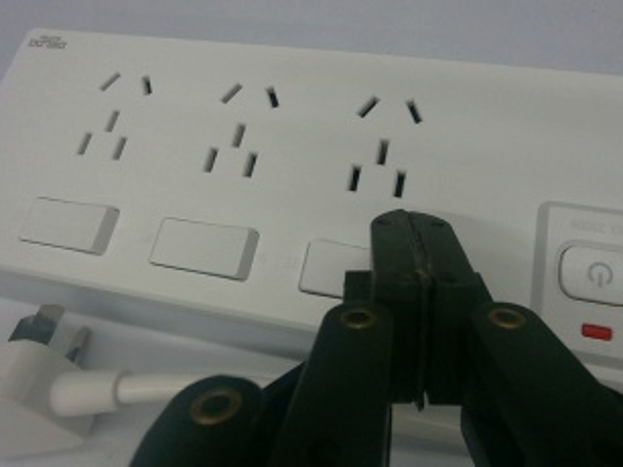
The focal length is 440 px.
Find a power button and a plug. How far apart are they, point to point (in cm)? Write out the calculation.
Power button: pixel (597, 269), depth ≈ 10.6 cm
Plug: pixel (1, 421), depth ≈ 11.0 cm
Gap across the image ≈ 15.2 cm
Depth gap = 11.0 − 10.6 = 0.4 cm
Distance = √(gap across the image² + depth gap²) = √(15.2² + 0.4²) = 15.2 cm
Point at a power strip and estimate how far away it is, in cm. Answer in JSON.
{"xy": [181, 169], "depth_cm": 13.0}
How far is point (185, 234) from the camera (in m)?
0.122
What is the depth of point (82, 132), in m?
0.139
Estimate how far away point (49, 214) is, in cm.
13.0
